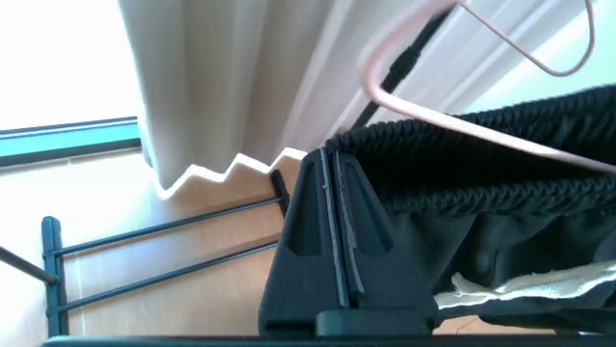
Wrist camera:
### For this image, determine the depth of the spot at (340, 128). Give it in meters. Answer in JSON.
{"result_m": 1.16}

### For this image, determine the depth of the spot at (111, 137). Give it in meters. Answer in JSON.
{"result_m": 1.11}

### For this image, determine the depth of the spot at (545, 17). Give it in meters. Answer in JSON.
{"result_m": 1.05}

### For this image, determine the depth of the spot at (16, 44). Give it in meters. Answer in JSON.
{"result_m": 0.80}

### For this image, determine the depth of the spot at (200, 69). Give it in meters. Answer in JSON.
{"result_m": 0.75}

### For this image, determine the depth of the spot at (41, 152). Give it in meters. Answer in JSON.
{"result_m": 1.02}

